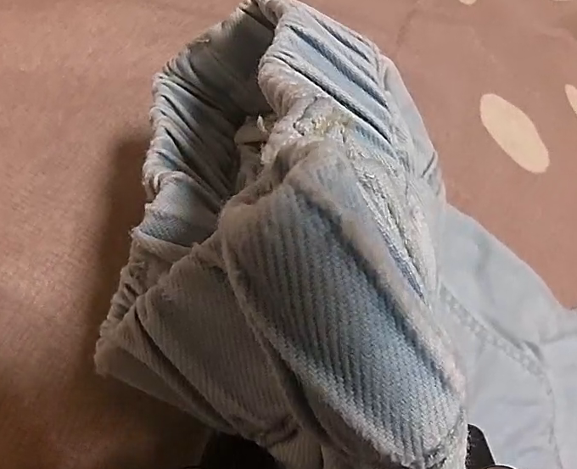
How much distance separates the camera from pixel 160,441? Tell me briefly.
About 0.122 m.
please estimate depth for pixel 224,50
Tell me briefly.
Maybe 0.118 m.
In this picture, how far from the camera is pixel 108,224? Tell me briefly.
0.145 m or so.
